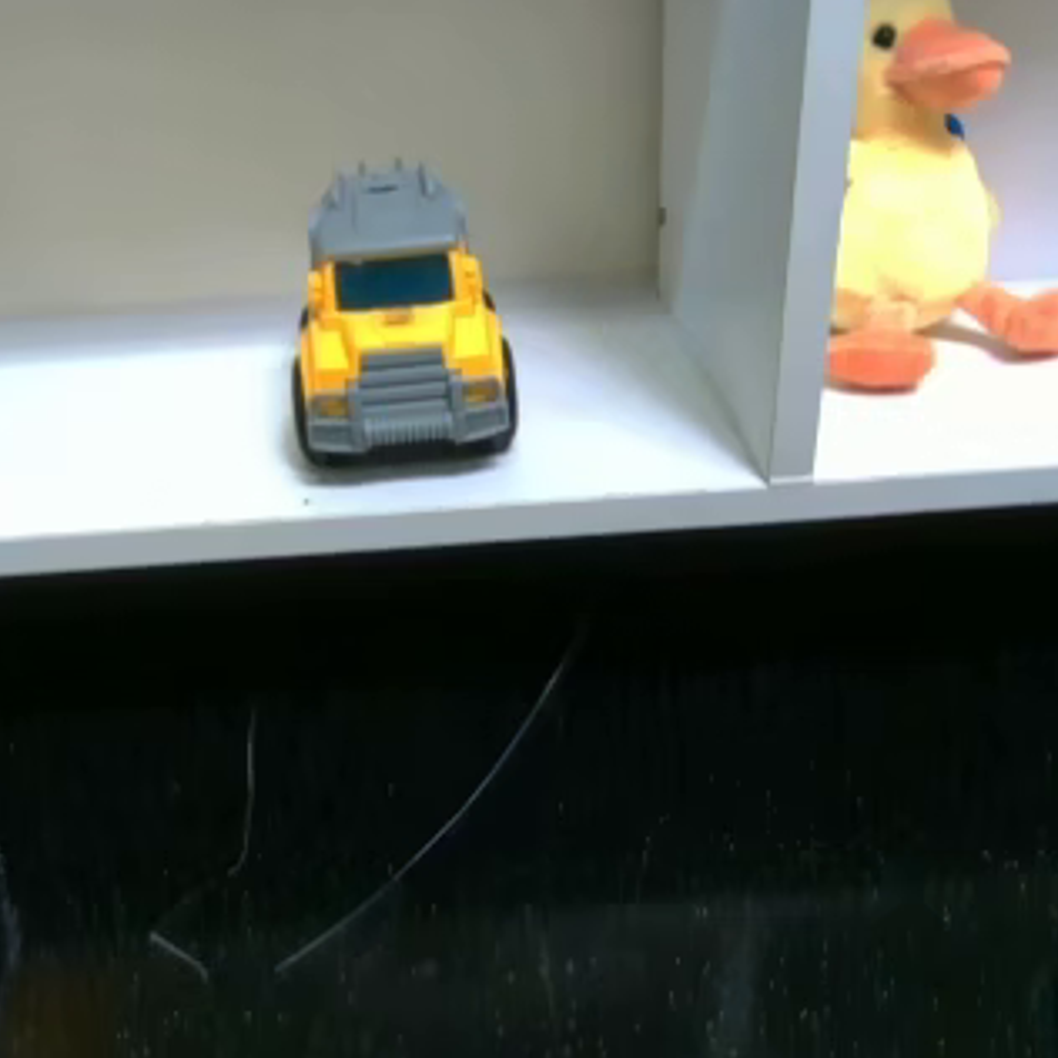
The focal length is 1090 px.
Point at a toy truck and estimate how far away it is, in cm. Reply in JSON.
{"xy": [403, 366], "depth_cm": 30.0}
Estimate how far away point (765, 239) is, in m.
0.290
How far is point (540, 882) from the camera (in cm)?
30.8
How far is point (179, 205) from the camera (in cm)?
43.7
